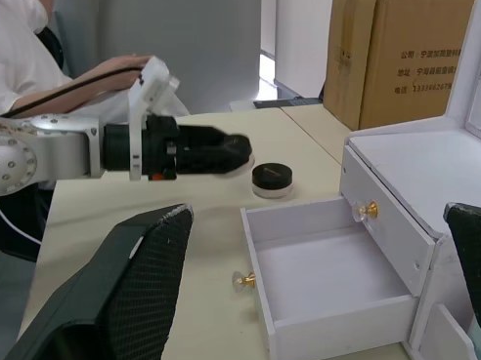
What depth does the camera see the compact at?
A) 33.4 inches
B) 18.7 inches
B
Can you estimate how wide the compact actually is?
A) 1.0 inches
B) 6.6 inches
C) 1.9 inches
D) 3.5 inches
C
